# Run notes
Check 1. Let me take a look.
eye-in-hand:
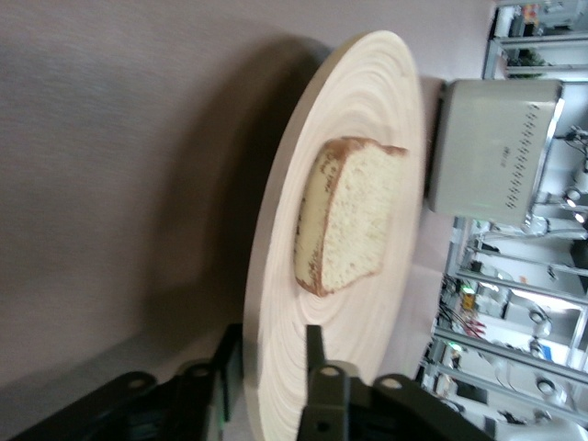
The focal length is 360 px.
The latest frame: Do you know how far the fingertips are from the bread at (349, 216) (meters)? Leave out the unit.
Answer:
0.115
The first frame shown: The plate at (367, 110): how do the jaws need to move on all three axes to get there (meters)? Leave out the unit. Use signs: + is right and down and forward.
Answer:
(0.061, -0.136, 0.105)
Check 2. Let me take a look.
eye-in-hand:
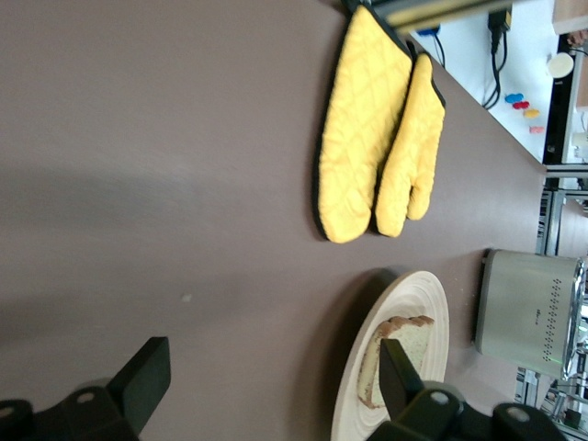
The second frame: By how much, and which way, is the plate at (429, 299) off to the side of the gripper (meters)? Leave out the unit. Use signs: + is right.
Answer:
0.199
